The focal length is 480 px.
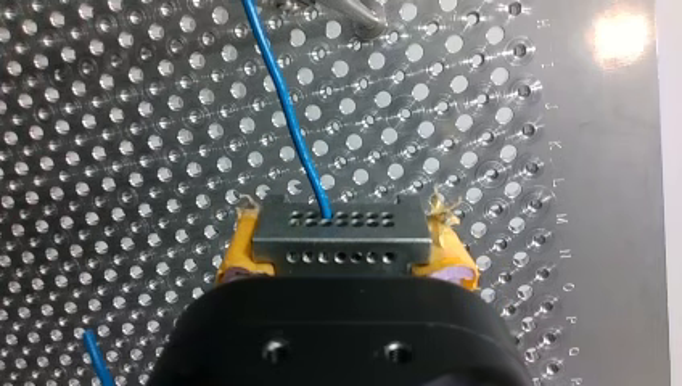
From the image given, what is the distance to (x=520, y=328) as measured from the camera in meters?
0.281

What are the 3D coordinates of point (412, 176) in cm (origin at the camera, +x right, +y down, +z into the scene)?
(4.1, -1.3, 27.0)

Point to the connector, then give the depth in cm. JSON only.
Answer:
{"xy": [336, 229], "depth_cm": 12.3}

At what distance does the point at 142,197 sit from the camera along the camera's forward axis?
0.306 m

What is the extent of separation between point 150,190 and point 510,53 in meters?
0.225

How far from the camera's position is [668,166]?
9.61 inches

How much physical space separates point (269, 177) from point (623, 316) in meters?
0.215

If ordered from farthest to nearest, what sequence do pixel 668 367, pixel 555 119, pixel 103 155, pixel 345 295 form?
pixel 103 155, pixel 668 367, pixel 555 119, pixel 345 295

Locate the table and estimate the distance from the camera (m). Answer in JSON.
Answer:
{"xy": [610, 201], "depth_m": 0.254}

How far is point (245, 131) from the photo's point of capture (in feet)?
0.926

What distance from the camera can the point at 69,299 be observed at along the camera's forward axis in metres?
0.339

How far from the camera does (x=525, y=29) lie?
24.1 centimetres

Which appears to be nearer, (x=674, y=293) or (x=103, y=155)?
(x=674, y=293)

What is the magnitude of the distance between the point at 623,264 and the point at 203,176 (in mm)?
244

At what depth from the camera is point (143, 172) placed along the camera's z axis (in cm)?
30.2

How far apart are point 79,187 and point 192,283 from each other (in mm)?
96

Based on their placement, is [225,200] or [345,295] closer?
[345,295]

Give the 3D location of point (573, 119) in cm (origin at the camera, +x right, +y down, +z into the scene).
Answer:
(11.9, -4.0, 24.7)

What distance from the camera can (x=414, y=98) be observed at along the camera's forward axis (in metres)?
0.259
